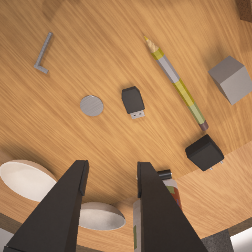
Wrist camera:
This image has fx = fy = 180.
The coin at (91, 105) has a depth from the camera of 7 in.
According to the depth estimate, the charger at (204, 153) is 8 in from the camera.
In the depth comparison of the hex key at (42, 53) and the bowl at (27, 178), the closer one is the hex key.
